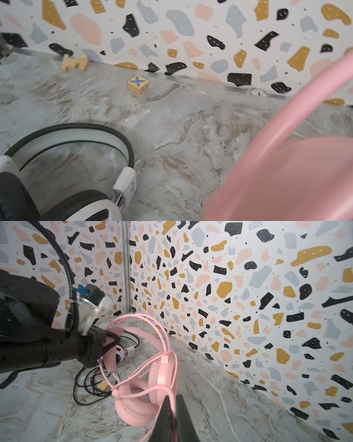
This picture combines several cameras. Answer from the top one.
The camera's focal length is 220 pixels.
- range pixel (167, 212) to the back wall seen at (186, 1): 333 mm
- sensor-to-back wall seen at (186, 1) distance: 406 mm
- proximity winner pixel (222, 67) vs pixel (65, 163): pixel (65, 163)
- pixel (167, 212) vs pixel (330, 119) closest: pixel (167, 212)
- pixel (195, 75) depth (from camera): 511 mm
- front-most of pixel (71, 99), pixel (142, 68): pixel (71, 99)
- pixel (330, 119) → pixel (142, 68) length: 430 mm
